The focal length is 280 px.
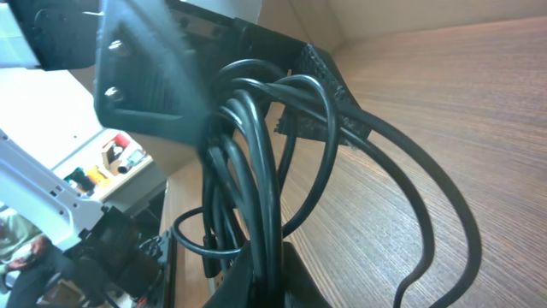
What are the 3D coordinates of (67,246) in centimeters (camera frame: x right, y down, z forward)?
(-26.4, 12.1, 35.6)

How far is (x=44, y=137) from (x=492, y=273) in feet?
8.683

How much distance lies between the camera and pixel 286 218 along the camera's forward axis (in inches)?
16.58

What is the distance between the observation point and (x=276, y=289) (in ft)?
0.234

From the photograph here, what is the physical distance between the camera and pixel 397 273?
10.44 inches

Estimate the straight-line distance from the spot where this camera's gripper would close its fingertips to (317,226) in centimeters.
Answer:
29.1

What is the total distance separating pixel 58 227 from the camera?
13.86 inches

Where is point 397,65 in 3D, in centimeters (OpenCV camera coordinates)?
(27.1, -18.7, 58.7)

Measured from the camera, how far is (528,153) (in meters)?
0.278

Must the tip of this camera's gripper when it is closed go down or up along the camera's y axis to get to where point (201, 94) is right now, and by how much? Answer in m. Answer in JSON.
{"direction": "up", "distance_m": 0.054}

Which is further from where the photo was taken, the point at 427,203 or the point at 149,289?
the point at 149,289

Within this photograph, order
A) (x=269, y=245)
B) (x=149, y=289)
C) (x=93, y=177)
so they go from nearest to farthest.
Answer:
(x=269, y=245), (x=149, y=289), (x=93, y=177)

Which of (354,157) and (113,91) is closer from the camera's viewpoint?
(113,91)

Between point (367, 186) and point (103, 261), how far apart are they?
14.93 inches

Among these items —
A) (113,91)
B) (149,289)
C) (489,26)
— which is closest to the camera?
(113,91)

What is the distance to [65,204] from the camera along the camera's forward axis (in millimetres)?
359

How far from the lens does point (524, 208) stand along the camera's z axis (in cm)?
24.3

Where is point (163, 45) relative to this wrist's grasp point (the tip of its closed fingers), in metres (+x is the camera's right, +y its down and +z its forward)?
(-0.038, -0.073, 0.004)

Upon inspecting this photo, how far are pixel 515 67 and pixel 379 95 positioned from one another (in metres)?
0.203

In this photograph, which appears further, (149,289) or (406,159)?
(149,289)

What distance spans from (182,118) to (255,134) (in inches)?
1.24

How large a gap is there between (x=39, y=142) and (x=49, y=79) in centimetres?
47.7

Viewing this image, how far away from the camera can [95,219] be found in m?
0.389

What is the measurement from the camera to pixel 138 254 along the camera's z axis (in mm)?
442

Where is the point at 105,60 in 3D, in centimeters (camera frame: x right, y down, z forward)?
(-7.0, -3.9, 11.6)

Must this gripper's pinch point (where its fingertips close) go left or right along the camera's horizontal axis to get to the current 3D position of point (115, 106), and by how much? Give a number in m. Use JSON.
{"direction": "left", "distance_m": 0.067}

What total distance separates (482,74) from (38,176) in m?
0.628
